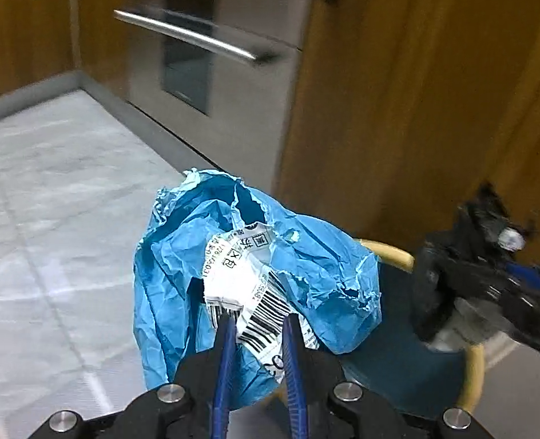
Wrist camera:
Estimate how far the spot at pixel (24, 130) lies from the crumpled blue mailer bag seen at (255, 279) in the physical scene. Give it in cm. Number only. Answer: 126.4
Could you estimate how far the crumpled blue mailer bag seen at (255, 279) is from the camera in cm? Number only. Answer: 13.3
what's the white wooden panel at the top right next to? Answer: the wooden panel is brown, not white
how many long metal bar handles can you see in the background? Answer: just one
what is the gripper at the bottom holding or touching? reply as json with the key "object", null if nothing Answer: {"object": "crumpled blue bag with a white label"}
